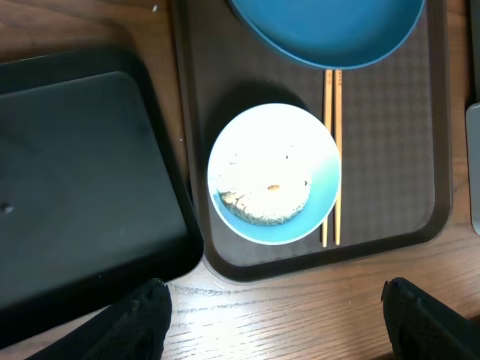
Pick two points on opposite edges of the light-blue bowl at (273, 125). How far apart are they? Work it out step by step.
True span ~ 12.2 cm
Opposite edges: (274, 104), (274, 244)
Span in the image = 244 - 104 = 140 px
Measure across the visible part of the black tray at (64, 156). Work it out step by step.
True span ~ 19.6 cm
Opposite edges: (0, 65), (83, 314)
Span in the image = sqrt((83 - 0)**2 + (314 - 65)**2) = 262 px
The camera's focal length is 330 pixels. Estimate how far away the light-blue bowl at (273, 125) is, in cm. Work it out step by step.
Distance = focal length * true span / span in the image = 330 * 12.2 / 140 = 28.8 cm
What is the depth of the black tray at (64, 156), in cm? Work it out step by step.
Distance = focal length * true span / span in the image = 330 * 19.6 / 262 = 24.7 cm
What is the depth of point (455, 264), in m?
0.42
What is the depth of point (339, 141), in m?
0.34
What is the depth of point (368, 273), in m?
0.38
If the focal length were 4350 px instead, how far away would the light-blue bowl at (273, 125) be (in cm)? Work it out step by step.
Distance = focal length * true span / span in the image = 4350 * 12.2 / 140 = 379.1 cm
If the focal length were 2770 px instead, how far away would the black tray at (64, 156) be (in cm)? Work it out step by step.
Distance = focal length * true span / span in the image = 2770 * 19.6 / 262 = 207.2 cm
